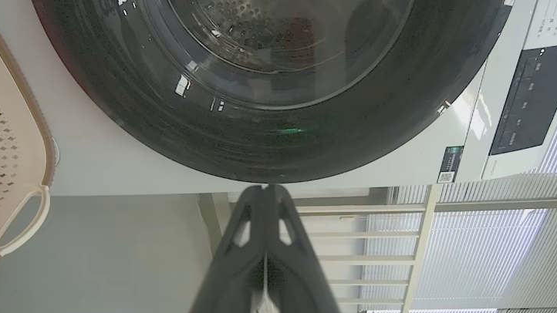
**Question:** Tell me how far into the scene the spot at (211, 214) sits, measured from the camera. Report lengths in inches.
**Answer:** 69.2 in.

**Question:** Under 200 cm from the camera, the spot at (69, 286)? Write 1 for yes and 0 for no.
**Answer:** 1

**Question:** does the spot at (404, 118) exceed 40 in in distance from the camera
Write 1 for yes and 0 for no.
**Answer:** 0

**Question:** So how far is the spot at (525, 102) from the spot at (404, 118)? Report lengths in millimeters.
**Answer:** 181 mm.

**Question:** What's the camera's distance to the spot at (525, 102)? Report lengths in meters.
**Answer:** 0.494 m.

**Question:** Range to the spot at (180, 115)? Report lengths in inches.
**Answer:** 18.4 in.

